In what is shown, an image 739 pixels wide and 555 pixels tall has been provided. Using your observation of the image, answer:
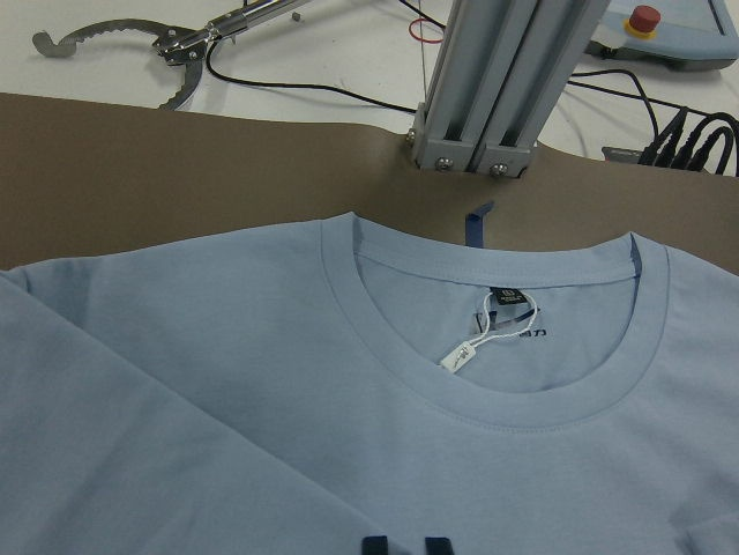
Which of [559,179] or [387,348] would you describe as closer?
[387,348]

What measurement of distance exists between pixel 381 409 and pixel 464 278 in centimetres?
8.6

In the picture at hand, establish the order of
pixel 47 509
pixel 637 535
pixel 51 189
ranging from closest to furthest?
pixel 47 509 → pixel 637 535 → pixel 51 189

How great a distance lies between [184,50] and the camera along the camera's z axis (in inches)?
18.69

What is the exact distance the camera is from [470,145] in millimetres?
299

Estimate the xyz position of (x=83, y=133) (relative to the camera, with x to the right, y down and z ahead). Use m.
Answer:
(-0.160, -0.082, 0.300)

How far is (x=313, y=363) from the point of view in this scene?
247 mm

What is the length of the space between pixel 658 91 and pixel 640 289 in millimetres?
391

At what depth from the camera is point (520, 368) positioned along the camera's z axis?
0.854ft

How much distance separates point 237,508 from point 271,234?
0.134 metres

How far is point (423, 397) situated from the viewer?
0.806 feet

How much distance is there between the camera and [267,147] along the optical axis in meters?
0.313

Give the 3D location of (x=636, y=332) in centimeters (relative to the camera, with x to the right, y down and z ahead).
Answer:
(13.9, 2.7, 28.1)

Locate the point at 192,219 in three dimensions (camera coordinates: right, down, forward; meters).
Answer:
(-0.093, -0.032, 0.280)

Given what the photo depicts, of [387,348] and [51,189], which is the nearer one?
[387,348]

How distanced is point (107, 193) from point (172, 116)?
0.215 feet

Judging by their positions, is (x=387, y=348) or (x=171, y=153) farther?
(x=171, y=153)

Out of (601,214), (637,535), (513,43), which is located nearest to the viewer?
(637,535)

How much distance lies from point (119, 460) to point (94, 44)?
43.0 centimetres

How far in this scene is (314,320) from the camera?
0.259m

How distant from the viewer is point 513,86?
0.269m

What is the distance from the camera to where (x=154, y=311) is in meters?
0.250

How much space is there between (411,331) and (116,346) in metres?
0.136
